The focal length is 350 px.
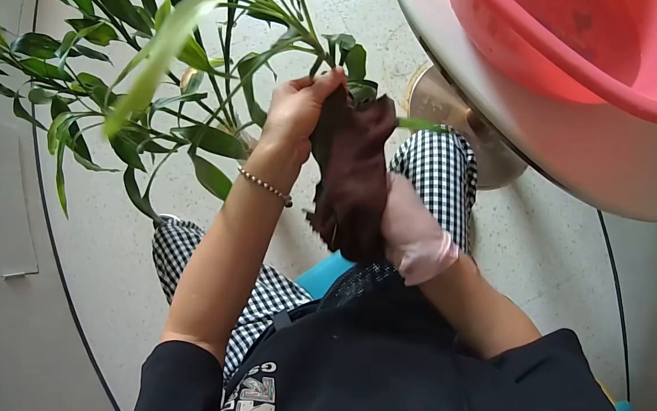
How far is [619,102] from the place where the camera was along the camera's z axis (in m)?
0.16

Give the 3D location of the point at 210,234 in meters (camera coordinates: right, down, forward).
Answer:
(-0.110, 0.026, 0.317)

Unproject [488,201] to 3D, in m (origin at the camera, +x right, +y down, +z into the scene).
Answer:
(0.508, -0.015, 1.042)

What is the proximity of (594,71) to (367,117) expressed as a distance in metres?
0.24

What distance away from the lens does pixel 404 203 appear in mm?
313

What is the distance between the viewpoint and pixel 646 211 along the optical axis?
30.8 cm

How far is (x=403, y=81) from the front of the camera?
1.09m

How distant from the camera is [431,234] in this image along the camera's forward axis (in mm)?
311

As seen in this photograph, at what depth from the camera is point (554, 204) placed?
40.11 inches

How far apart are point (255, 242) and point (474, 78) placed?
0.27 metres

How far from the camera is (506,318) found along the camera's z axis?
0.31m

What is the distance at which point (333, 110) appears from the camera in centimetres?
34.9

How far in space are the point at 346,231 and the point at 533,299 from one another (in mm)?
995

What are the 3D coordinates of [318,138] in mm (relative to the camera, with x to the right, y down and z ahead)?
(-10, -67, 352)

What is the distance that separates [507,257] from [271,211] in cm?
95.2

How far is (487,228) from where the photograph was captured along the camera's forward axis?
103.0cm
